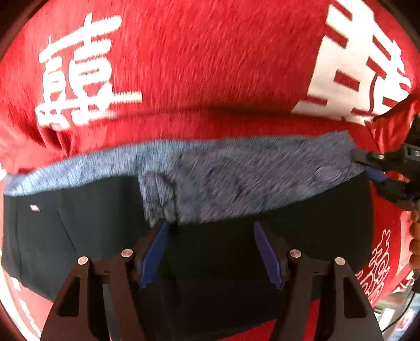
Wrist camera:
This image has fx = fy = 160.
**Give me the depth of pixel x=179, y=290. I need it in cm.**
11.5

**Compare the depth of the heathered grey-blue waistband located at x=236, y=173 and the pants located at x=210, y=252; which is closer to the camera?**
pants

**how far is the pants located at x=210, y=252 from pixel x=179, y=290 in real life
I need it in cm.**
4.6

**Calculate the distance from the heathered grey-blue waistband located at x=236, y=173 to pixel x=239, y=259. I need it in cm.**
8.2

